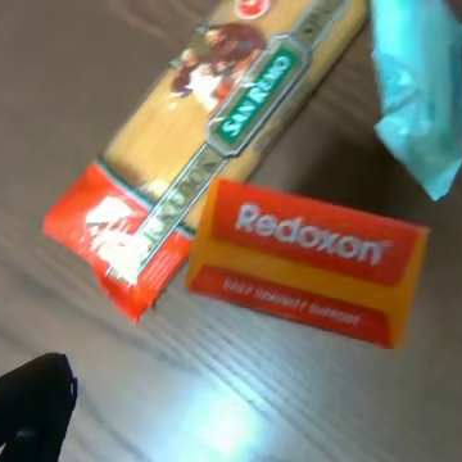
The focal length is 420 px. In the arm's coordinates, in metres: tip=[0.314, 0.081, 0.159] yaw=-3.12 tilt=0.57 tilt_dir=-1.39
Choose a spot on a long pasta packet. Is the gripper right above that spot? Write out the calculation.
Long pasta packet: pixel (208, 143)
Going straight down, the gripper lands at: (300, 312)
Gap right in the image ~ -0.054 m
Gap up in the image ~ 0.102 m
Image right, in the arm's axes = (cos(yaw), sin(yaw)) = (cos(-3.12), sin(-3.12)) = (-1.000, -0.022)
Image up, in the arm's axes = (-sin(yaw), cos(yaw)) = (0.022, -1.000)
Move = gap right * image right + gap up * image up = -0.054 * (-1.000, -0.022) + 0.102 * (0.022, -1.000) = (0.056, -0.101) m
New position = tip + move = (0.314, 0.081) + (0.056, -0.101) = (0.370, -0.020) m
Length of the move = sqrt(0.056**2 + (-0.101)**2) = 0.115 m
Lined up (within 0.02 m)? 0.115 >= 0.02, so no
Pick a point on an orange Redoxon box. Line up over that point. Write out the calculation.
Orange Redoxon box: pixel (309, 262)
Going straight down, the gripper lands at: (300, 312)
Gap right in the image ~ 0.009 m
Gap up in the image ~ 0.027 m
Image right, in the arm's axes = (cos(yaw), sin(yaw)) = (cos(-3.12), sin(-3.12)) = (-1.000, -0.022)
Image up, in the arm's axes = (-sin(yaw), cos(yaw)) = (0.022, -1.000)
Move = gap right * image right + gap up * image up = 0.009 * (-1.000, -0.022) + 0.027 * (0.022, -1.000) = (-0.008, -0.027) m
New position = tip + move = (0.314, 0.081) + (-0.008, -0.027) = (0.306, 0.054) m
Length of the move = sqrt((-0.008)**2 + (-0.027)**2) = 0.028 m
Already lined up (within 0.02 m)? 0.028 >= 0.02, so no
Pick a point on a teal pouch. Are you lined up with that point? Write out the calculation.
Teal pouch: pixel (424, 90)
Going straight down, the gripper lands at: (300, 312)
Gap right in the image ~ 0.066 m
Gap up in the image ~ 0.117 m
Image right, in the arm's axes = (cos(yaw), sin(yaw)) = (cos(-3.12), sin(-3.12)) = (-1.000, -0.022)
Image up, in the arm's axes = (-sin(yaw), cos(yaw)) = (0.022, -1.000)
Move = gap right * image right + gap up * image up = 0.066 * (-1.000, -0.022) + 0.117 * (0.022, -1.000) = (-0.063, -0.118) m
New position = tip + move = (0.314, 0.081) + (-0.063, -0.118) = (0.251, -0.037) m
Length of the move = sqrt((-0.063)**2 + (-0.118)**2) = 0.134 m
Lined up (within 0.02 m)? 0.134 >= 0.02, so no
